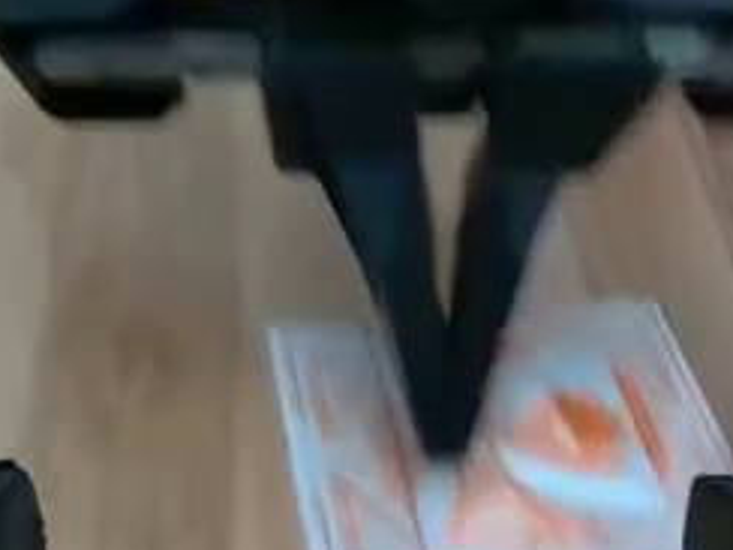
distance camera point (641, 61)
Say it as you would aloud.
eighteen centimetres
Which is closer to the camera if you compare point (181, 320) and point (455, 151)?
point (181, 320)
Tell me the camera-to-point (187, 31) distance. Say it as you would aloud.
twenty centimetres
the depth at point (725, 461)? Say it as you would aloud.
twenty-two centimetres
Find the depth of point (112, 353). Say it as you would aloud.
twenty-two centimetres
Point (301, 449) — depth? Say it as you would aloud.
twenty centimetres
